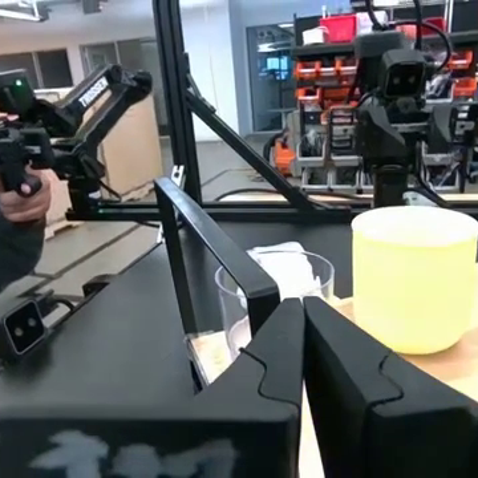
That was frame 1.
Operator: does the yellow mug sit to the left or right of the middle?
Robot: right
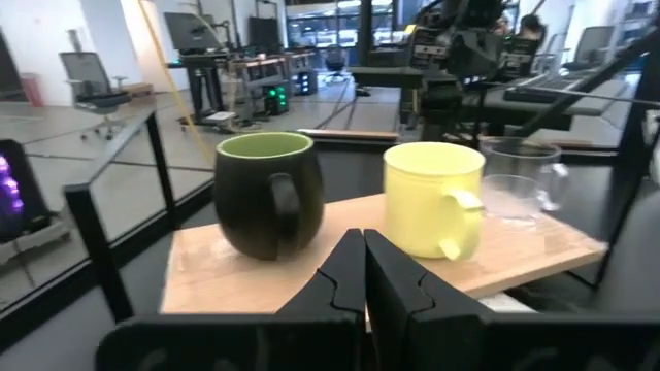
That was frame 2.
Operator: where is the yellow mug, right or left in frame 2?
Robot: right
